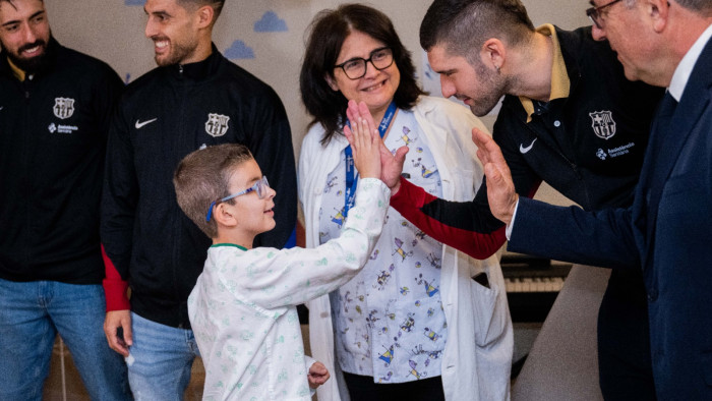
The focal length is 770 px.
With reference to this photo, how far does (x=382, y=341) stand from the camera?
2373mm

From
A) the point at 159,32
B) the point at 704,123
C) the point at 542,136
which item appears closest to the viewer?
the point at 704,123

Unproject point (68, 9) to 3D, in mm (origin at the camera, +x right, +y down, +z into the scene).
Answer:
(-1349, -895, 3613)

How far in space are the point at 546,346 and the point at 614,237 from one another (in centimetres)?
108

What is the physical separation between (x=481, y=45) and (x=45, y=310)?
6.13 ft

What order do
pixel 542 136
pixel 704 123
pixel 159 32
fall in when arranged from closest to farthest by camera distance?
pixel 704 123, pixel 542 136, pixel 159 32

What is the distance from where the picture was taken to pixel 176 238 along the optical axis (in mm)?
2521

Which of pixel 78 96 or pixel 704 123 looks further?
pixel 78 96

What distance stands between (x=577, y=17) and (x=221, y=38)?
5.17 ft

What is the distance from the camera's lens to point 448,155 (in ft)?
8.04

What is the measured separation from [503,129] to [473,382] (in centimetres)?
78

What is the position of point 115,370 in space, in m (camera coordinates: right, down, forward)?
(-0.89, 0.63, 2.85)

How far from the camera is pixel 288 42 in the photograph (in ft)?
11.4

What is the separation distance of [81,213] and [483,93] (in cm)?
157

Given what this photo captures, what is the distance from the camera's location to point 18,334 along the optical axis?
2865mm

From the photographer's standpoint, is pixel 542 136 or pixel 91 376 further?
pixel 91 376

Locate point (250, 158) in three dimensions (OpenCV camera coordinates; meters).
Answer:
(-0.29, -0.12, 2.13)

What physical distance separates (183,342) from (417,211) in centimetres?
92

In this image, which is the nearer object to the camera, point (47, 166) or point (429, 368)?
point (429, 368)

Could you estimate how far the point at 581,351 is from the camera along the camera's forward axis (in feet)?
9.00

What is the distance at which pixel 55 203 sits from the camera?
2.84 metres

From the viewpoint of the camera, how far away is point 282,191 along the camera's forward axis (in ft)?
8.32

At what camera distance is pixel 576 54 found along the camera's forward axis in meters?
2.09
